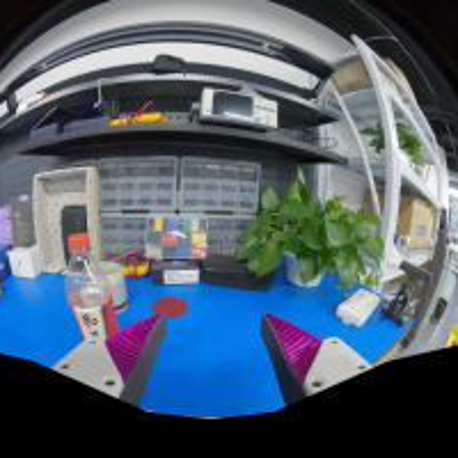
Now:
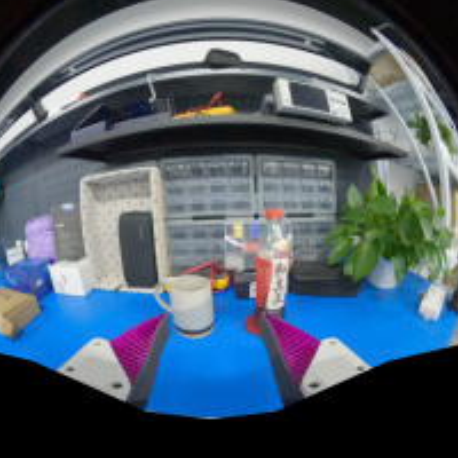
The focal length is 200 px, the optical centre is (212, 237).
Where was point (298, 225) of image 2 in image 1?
[218, 221]
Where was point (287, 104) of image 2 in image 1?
[207, 113]
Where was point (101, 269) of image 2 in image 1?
[48, 254]
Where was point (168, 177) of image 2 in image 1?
[104, 174]
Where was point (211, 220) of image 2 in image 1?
[137, 214]
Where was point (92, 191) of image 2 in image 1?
[43, 185]
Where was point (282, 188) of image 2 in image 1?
[203, 188]
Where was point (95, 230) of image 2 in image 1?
[44, 219]
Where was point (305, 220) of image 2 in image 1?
[225, 218]
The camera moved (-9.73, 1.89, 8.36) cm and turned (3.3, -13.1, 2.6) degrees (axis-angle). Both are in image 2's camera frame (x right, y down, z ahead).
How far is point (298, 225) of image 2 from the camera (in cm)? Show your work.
In image 1: (218, 221)
Lens distortion: too large to triangulate
Estimated depth: about 58.6 cm
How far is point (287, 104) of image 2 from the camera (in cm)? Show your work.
In image 1: (207, 113)
Lens distortion: too large to triangulate
Estimated depth: about 35.5 cm
